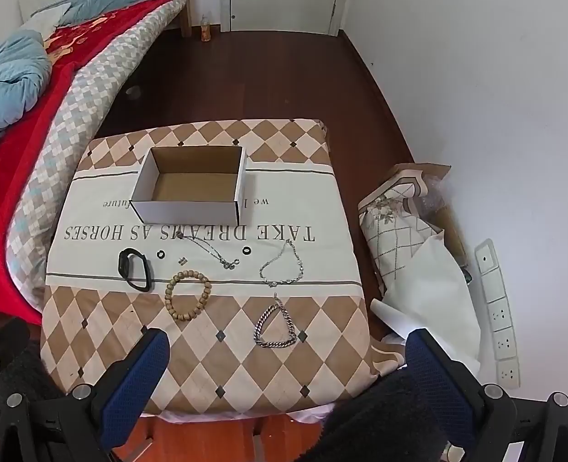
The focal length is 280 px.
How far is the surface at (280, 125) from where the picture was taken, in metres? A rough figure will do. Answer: roughly 0.61 m
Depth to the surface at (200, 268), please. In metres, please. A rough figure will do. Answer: roughly 0.43 m
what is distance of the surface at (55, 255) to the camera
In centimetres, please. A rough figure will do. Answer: roughly 41 cm
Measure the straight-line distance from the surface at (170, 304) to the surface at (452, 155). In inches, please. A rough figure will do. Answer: roughly 39 in
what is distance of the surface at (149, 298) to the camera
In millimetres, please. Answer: roughly 401 mm
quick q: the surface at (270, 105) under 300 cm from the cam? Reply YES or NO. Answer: YES
